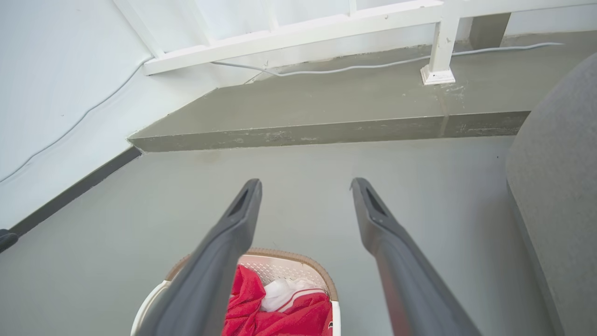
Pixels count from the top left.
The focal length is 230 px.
What's the depth of the white railing at pixel [299, 37] in this frame? 0.560m
Can you tell me whether the surface at [47, 269] or the surface at [542, 83] is closer to the camera? the surface at [542, 83]
What depth does the camera see the step at pixel [327, 133] at? 0.624m
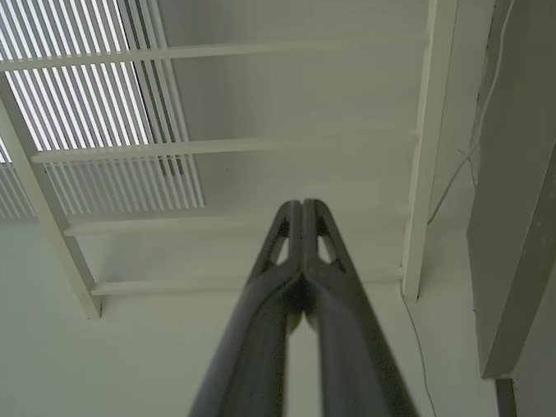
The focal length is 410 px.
What's the depth of the surface at [457, 329] in this frame? 1.052m
What depth does the camera see the surface at [415, 284] at? 1.034m
